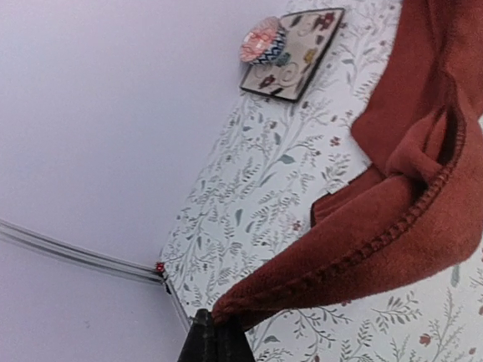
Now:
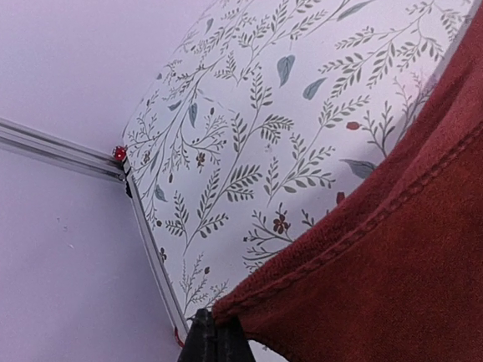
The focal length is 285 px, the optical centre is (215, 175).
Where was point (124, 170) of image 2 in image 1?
[164, 277]
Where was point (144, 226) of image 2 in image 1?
[179, 308]
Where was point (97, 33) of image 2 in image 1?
[138, 196]
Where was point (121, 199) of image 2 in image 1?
[163, 295]
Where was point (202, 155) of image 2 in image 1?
[206, 264]
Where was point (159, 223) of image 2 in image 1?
[187, 303]
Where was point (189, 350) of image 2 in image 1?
on the gripper
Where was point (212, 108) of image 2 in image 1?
[208, 238]
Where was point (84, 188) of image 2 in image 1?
[139, 289]
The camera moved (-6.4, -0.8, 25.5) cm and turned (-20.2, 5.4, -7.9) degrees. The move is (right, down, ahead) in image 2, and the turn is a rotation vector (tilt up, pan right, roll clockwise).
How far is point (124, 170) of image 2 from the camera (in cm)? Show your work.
In image 1: (164, 277)
Lens distortion: too large to triangulate
Depth by eye ≈ 45.1 cm
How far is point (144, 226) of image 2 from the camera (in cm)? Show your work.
In image 1: (179, 308)
Lens distortion: too large to triangulate
Depth by eye ≈ 35.6 cm
